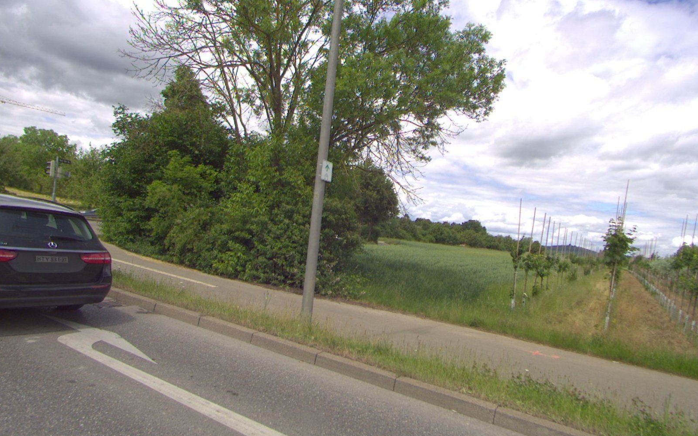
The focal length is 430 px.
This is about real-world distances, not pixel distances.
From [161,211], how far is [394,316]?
412 inches

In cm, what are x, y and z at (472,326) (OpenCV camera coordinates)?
(325, 274, 1122)

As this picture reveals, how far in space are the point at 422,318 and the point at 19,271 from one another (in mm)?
9084

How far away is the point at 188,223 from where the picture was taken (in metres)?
13.7

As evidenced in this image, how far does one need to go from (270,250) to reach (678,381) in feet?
33.6

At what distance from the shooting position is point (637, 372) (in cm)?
877

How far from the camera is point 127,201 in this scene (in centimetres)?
1653

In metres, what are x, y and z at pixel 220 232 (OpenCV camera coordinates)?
(-4.21, 0.46, 14.02)

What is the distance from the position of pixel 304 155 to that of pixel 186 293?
318 inches

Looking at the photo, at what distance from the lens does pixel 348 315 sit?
10.3m

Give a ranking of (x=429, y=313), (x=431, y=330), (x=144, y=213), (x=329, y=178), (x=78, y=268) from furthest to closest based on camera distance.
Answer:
(x=144, y=213) → (x=429, y=313) → (x=431, y=330) → (x=329, y=178) → (x=78, y=268)

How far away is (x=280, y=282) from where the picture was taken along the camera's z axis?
1327 cm

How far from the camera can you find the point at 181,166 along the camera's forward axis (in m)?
15.3

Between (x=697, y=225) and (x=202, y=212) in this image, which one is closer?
(x=202, y=212)

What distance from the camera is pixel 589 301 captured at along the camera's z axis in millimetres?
24019

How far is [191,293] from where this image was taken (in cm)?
800

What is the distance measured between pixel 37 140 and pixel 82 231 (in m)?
69.8

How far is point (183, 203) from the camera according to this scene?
1502cm

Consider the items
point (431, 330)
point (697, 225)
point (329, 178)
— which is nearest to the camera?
point (329, 178)

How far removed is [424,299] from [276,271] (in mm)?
5192

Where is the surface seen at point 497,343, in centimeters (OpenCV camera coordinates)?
(334, 272, 966)

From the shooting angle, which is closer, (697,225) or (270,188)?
(270,188)

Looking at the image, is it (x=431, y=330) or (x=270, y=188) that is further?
(x=270, y=188)
